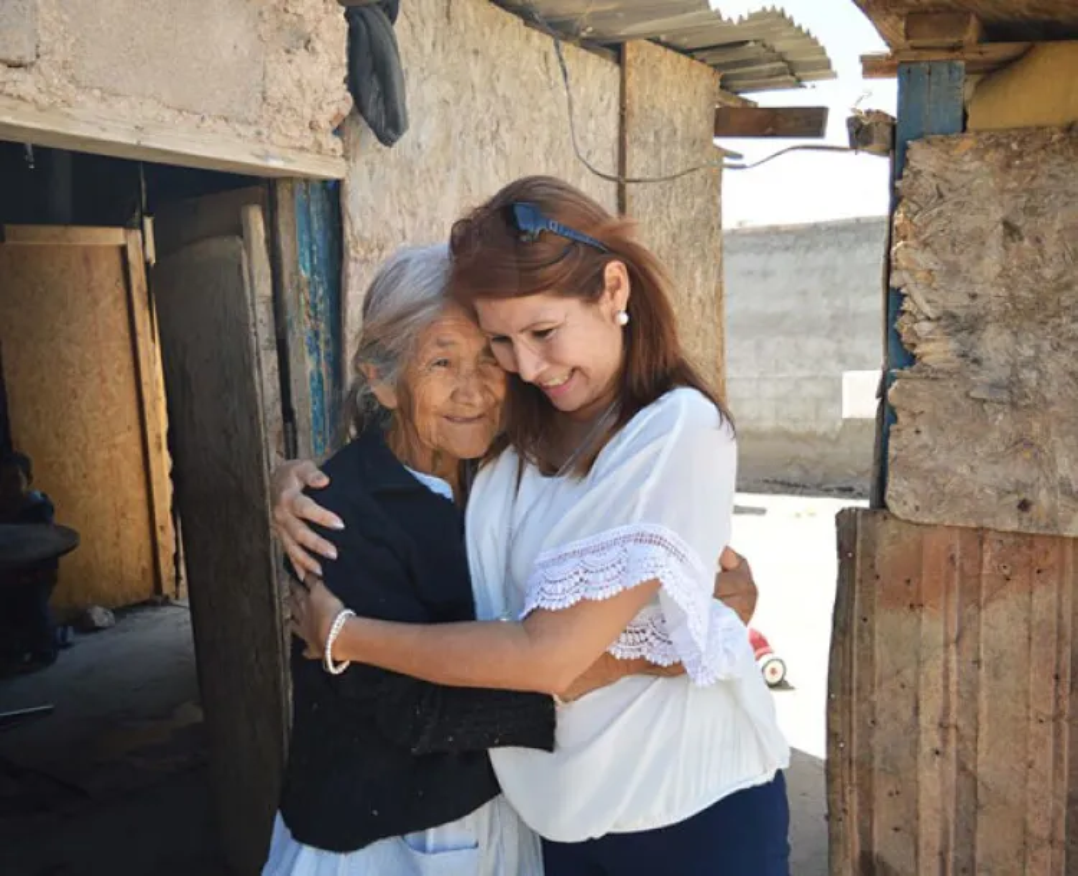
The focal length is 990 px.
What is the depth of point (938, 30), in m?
2.291
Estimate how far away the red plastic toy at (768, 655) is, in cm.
551.2
